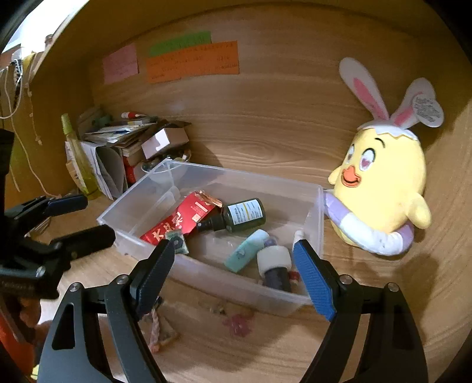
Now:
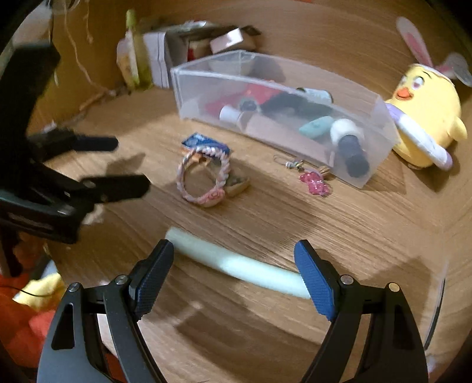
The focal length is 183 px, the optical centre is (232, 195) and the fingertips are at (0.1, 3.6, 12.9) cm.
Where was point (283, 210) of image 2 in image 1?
[209, 354]
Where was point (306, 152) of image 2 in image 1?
[231, 292]
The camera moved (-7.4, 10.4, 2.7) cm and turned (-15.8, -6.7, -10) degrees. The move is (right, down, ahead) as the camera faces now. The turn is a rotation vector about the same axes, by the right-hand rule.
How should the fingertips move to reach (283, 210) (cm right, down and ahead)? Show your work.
In image 1: (209, 354)
Lens distortion: too large to triangulate
Depth by eye: about 15.0 cm
Right of the camera = (x - centre x) * depth / focal length = (283 - 232) * 15.0 / 183 = 4.2 cm
Down from the camera = (y - centre y) * depth / focal length = (210 - 195) * 15.0 / 183 = 1.2 cm
From the fingertips = (right, down, depth) - fingertips = (4.2, 1.2, 15.0) - (0.1, 3.6, 12.9) = (4.1, -2.4, 2.1) cm
Between the fingers? no
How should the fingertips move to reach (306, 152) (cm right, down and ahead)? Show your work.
In image 1: (231, 292)
Lens distortion: too large to triangulate
Depth by eye: about 17.7 cm
Right of the camera: about 7.7 cm
Down from the camera: about -4.6 cm
From the fingertips = (right, down, depth) - fingertips = (7.7, -4.6, 17.7) - (0.1, 3.6, 12.9) = (7.6, -8.2, 4.8) cm
Between the fingers? no
